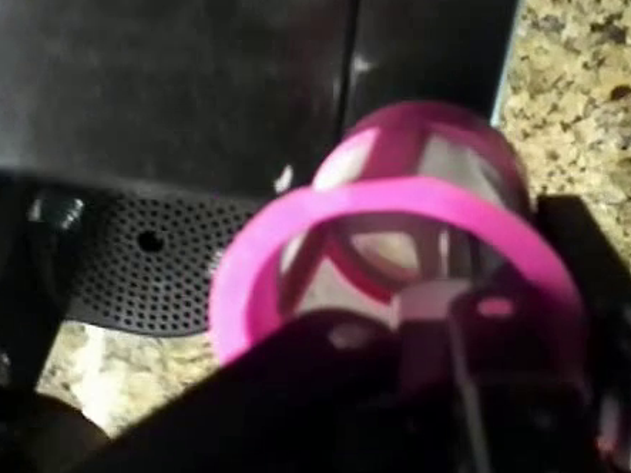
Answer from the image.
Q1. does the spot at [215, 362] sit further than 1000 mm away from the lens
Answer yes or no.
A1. no

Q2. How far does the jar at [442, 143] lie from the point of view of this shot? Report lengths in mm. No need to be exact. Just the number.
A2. 156

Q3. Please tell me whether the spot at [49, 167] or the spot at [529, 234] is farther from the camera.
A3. spot at [49, 167]

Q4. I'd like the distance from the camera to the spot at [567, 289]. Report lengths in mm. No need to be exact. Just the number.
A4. 139

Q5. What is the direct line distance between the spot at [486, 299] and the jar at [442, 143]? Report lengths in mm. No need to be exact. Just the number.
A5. 34

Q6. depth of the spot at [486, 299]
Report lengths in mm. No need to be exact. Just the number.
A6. 131

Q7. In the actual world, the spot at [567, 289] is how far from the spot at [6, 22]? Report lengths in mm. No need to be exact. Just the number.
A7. 116

